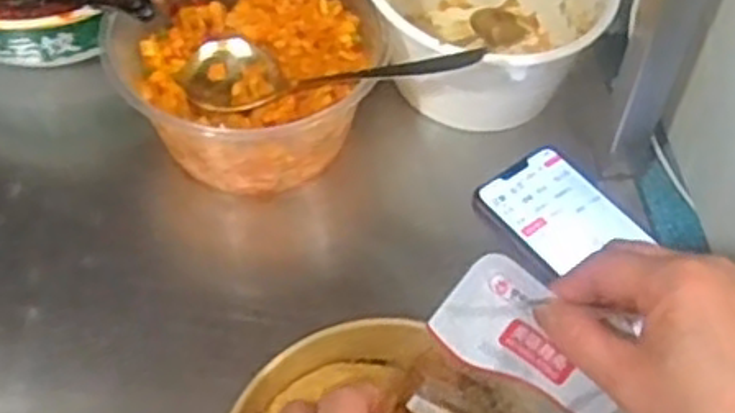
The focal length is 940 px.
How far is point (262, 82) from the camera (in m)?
0.565
